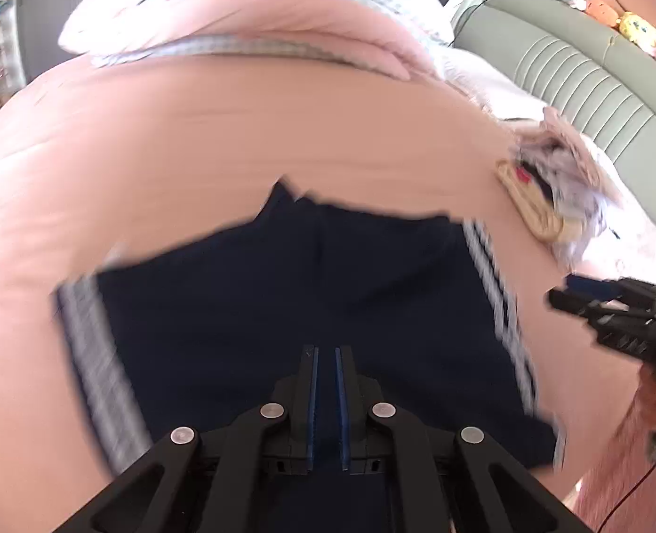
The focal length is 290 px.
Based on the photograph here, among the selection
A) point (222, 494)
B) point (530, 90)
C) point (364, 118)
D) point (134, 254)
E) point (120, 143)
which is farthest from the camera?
point (530, 90)

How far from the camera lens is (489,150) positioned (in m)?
0.54

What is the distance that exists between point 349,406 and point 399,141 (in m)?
0.46

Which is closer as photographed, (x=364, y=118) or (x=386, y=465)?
(x=386, y=465)

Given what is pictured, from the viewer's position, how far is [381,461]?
59mm

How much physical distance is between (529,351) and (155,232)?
423mm

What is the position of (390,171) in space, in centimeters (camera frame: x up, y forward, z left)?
(13.4, 38.4, -8.8)

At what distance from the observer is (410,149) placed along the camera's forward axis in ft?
1.44

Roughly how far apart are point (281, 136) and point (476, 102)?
2.307 feet

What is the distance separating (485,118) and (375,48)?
0.39 meters

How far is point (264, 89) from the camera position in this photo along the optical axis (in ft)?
1.55

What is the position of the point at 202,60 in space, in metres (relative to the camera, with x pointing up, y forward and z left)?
(0.530, 0.549, 0.315)

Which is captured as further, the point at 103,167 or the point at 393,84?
the point at 393,84

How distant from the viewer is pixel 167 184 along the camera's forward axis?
0.29m

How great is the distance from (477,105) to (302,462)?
971 mm

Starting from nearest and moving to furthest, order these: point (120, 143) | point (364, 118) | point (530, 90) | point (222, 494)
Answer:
point (222, 494) → point (120, 143) → point (364, 118) → point (530, 90)

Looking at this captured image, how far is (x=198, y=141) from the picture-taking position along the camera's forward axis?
0.34 m

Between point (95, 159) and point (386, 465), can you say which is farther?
point (95, 159)

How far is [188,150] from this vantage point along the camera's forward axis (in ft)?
1.08

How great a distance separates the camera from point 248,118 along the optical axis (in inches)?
15.64

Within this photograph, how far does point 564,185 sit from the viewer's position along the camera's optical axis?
1.048 ft

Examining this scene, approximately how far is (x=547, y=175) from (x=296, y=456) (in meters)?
0.50

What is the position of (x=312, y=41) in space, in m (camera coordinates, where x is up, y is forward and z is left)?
(0.529, 0.530, 0.034)
